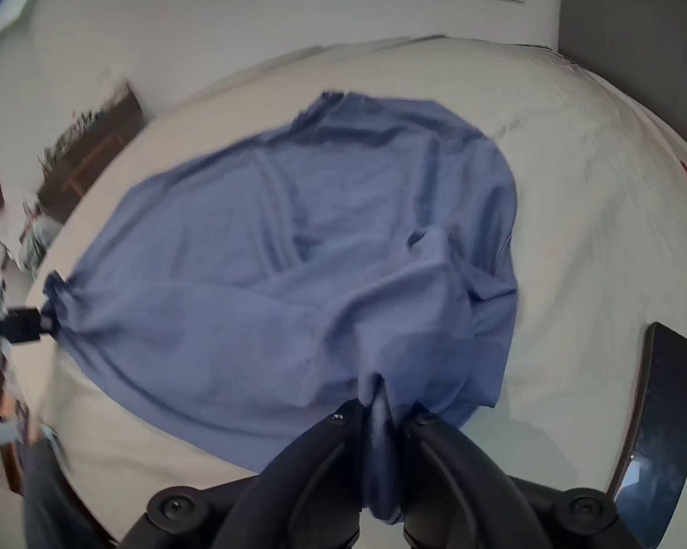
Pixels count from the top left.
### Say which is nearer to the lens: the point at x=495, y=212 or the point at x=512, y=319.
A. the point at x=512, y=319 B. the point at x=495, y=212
A

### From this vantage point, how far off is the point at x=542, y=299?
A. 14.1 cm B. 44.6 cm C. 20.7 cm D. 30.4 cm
A

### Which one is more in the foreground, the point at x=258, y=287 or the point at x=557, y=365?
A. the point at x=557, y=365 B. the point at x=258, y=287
A

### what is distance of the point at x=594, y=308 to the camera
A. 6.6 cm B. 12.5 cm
B

